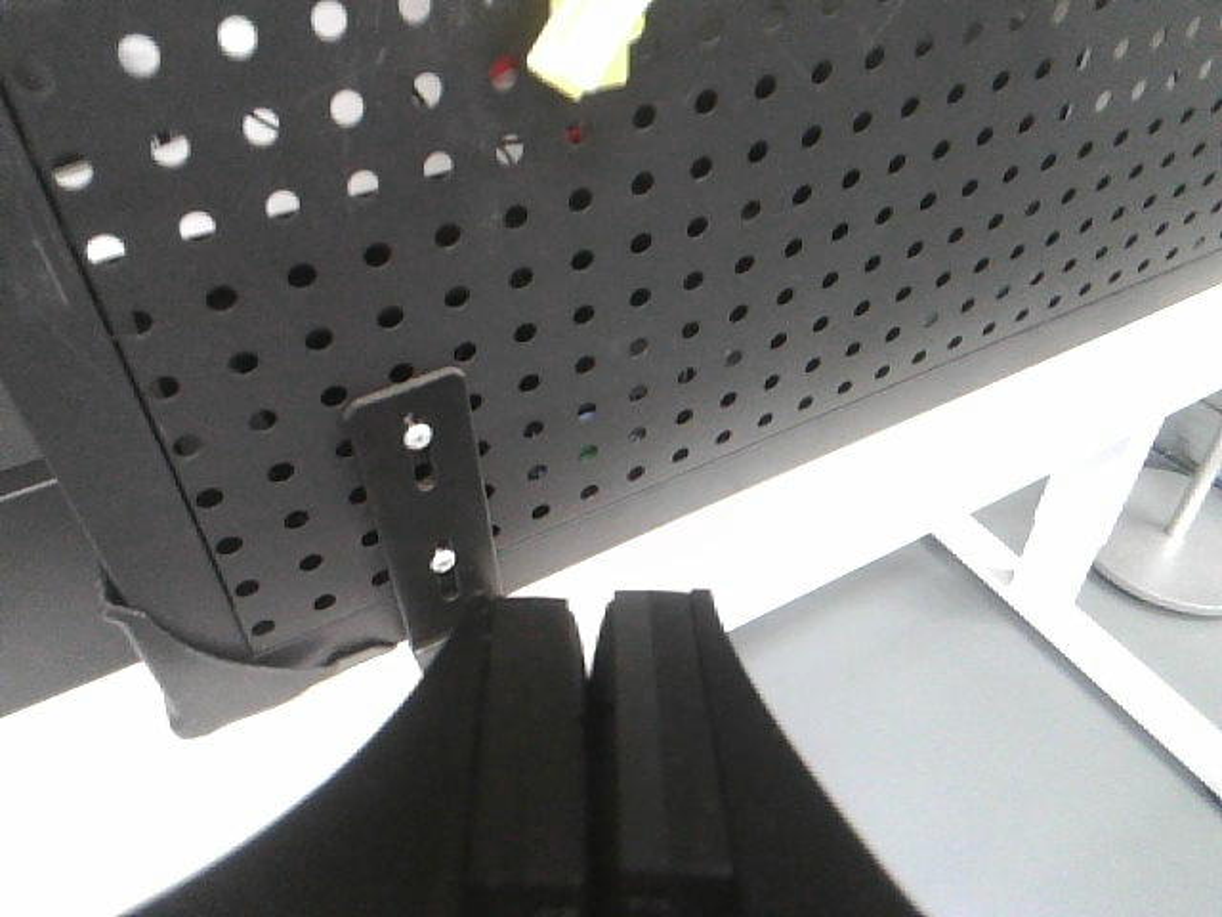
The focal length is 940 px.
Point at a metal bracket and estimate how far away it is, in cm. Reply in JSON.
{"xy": [436, 497], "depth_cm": 24.3}
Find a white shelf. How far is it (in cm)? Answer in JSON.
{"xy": [917, 480], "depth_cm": 32.8}
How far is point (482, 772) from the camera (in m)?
0.077
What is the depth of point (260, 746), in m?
0.257
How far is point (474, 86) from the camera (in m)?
0.191
